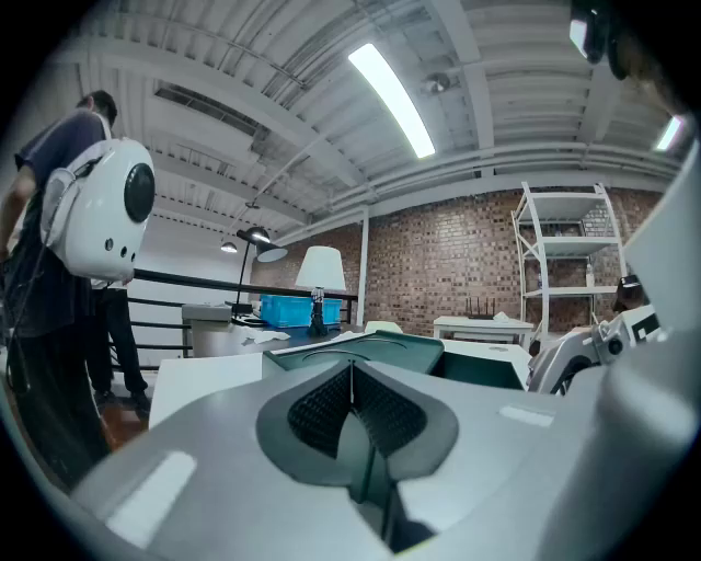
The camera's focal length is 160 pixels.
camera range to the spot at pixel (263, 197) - 288 centimetres
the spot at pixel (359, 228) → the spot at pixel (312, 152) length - 147 centimetres
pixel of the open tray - (483, 371)
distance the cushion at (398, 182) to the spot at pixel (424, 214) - cushion not visible
